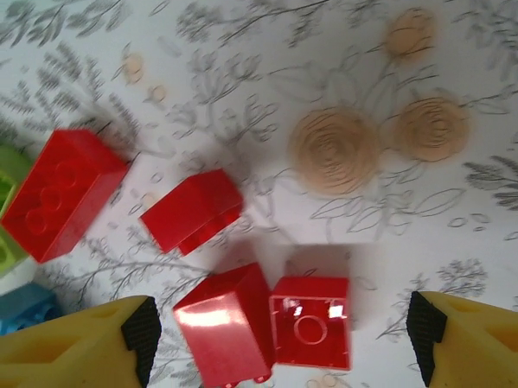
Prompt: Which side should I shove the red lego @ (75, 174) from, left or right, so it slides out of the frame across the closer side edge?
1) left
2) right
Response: 2) right

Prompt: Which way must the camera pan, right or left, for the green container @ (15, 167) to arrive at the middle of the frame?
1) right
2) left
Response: 2) left

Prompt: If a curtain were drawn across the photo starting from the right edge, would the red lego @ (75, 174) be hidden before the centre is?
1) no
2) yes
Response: 1) no

